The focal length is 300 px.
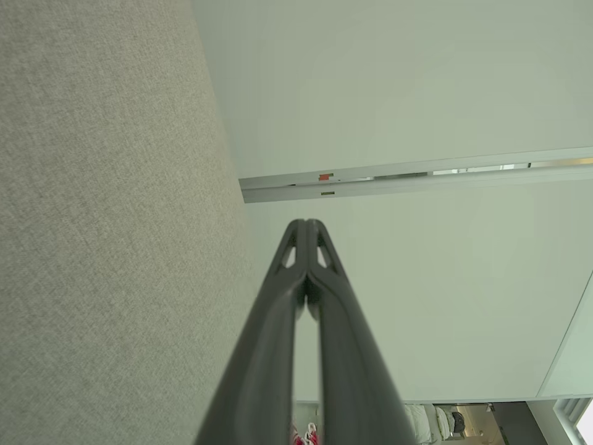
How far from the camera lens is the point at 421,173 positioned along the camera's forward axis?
0.733 meters

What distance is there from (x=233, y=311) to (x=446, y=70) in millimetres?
625

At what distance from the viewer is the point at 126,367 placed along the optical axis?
0.198 m

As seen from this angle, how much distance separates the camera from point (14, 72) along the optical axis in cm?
13.6

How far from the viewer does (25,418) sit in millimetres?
136

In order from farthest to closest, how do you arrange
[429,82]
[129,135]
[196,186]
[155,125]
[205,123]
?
[429,82], [205,123], [196,186], [155,125], [129,135]

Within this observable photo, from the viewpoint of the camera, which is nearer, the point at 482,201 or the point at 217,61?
the point at 217,61

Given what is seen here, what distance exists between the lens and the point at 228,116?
0.699 m

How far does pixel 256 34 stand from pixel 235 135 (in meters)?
0.221

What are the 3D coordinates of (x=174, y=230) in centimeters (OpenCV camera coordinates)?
(-10.4, 0.6, 25.8)

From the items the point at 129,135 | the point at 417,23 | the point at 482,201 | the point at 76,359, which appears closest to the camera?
the point at 76,359

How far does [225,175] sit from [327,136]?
15.25 inches

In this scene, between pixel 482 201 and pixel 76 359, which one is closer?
pixel 76 359

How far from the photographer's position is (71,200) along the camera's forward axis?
0.541 feet

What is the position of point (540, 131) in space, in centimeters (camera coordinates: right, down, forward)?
(54.9, -20.5, 65.3)

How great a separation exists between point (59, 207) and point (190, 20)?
281 millimetres

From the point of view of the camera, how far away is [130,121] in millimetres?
213

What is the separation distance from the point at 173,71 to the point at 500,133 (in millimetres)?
699

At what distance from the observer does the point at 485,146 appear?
68.3 cm

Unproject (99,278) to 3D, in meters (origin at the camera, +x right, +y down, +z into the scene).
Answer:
(-0.119, 0.034, 0.181)

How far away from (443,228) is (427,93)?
35.4cm

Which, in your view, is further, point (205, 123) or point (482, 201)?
point (482, 201)

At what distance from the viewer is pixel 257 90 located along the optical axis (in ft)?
2.175
